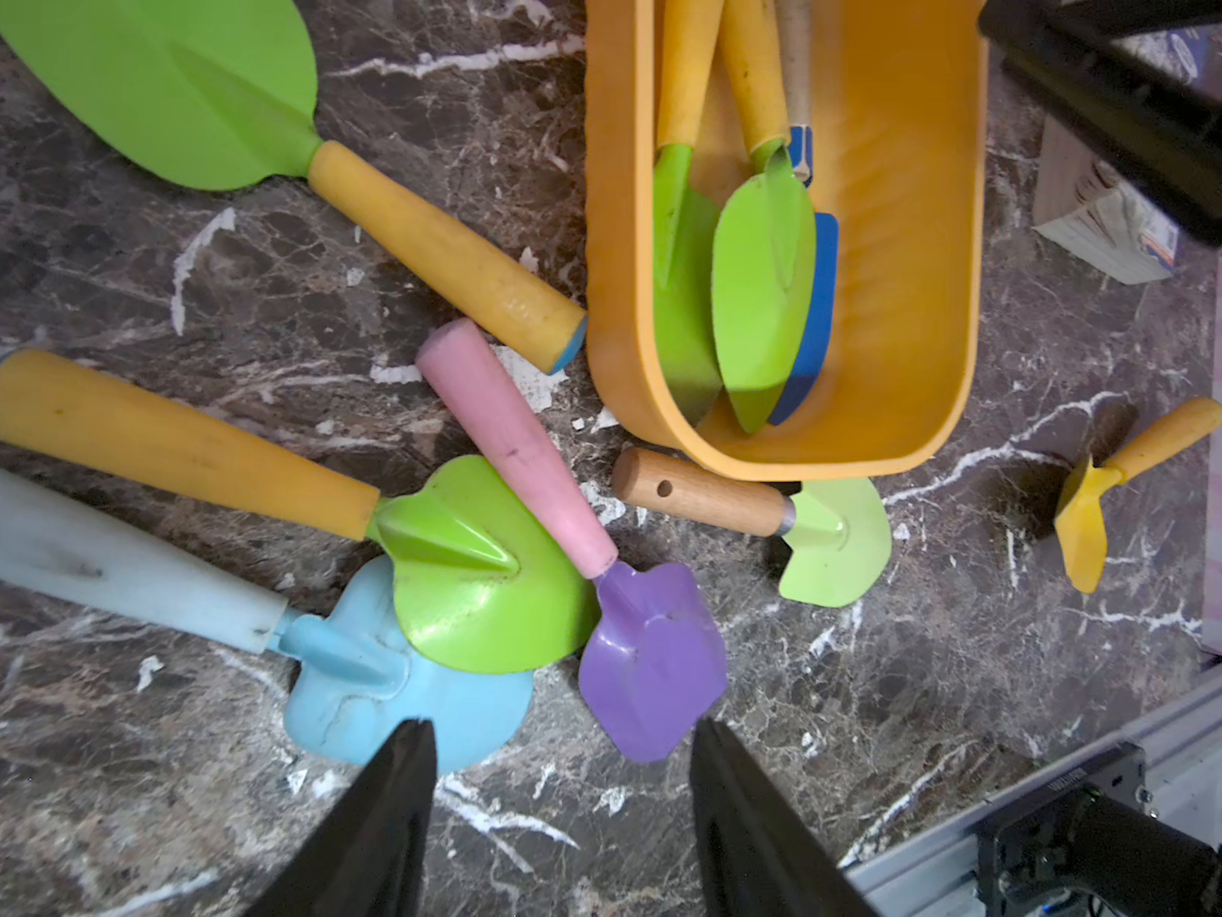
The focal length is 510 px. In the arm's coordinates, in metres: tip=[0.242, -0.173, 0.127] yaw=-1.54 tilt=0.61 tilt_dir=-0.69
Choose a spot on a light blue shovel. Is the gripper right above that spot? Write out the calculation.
Light blue shovel: pixel (67, 536)
Spot straight below the gripper: (452, 609)
Offset right in the image ≈ -0.103 m
Offset up in the image ≈ 0.030 m
Image right, in the arm's axes = (cos(yaw), sin(yaw)) = (cos(-1.54), sin(-1.54)) = (0.031, -1.000)
Image up, in the arm's axes = (-sin(yaw), cos(yaw)) = (1.000, 0.031)
Move = offset right × image right + offset up × image up = -0.103 × (0.031, -1.000) + 0.030 × (1.000, 0.031) = (0.027, 0.104) m
New position = tip + move = (0.242, -0.173) + (0.027, 0.104) = (0.269, -0.069) m
Length of the move = √(0.027² + 0.104²) = 0.107 m
Lined up (within 0.02 m)? 0.107 ≥ 0.02, so no
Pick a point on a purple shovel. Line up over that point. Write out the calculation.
Purple shovel: pixel (652, 670)
Spot straight below the gripper: (452, 609)
Offset right in the image ≈ 0.083 m
Offset up in the image ≈ -0.035 m
Image right, in the arm's axes = (cos(yaw), sin(yaw)) = (cos(-1.54), sin(-1.54)) = (0.031, -1.000)
Image up, in the arm's axes = (-sin(yaw), cos(yaw)) = (1.000, 0.031)
Move = offset right × image right + offset up × image up = 0.083 × (0.031, -1.000) + (-0.035) × (1.000, 0.031) = (-0.032, -0.084) m
New position = tip + move = (0.242, -0.173) + (-0.032, -0.084) = (0.210, -0.257) m
Length of the move = √((-0.032)² + (-0.084)²) = 0.090 m
Already lined up (within 0.02 m)? 0.090 ≥ 0.02, so no
